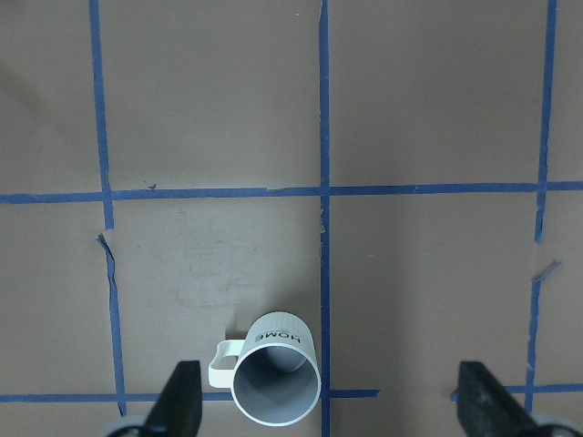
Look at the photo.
The point at (x=424, y=173) — depth?
(1) 8.4 in
(2) 40.1 in
(3) 87.4 in
(4) 18.4 in
Answer:
(4) 18.4 in
In the actual world, the point at (x=356, y=332) is how far from the point at (x=389, y=184)?
(1) 4.1 in
(2) 6.9 in
Answer:
(2) 6.9 in
The point at (x=536, y=179) — depth?
(1) 18.4 in
(2) 11.9 in
Answer:
(1) 18.4 in
What's the z-distance of the point at (x=62, y=192) from the camera?
(1) 36.6 in
(2) 18.5 in
Answer:
(2) 18.5 in
